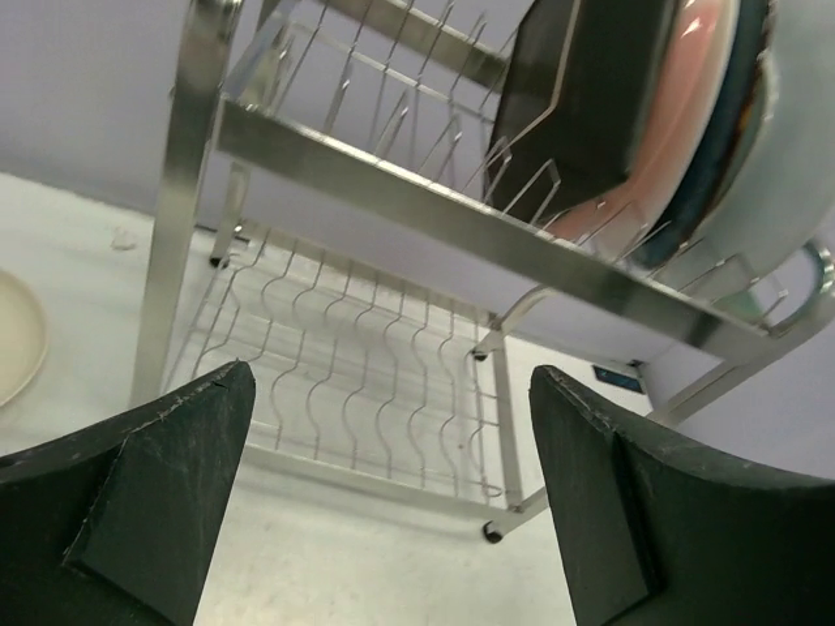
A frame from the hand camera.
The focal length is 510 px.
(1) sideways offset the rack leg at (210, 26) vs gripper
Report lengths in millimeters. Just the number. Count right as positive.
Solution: -77
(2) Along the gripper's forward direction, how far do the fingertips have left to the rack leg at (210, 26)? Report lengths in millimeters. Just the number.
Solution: 144
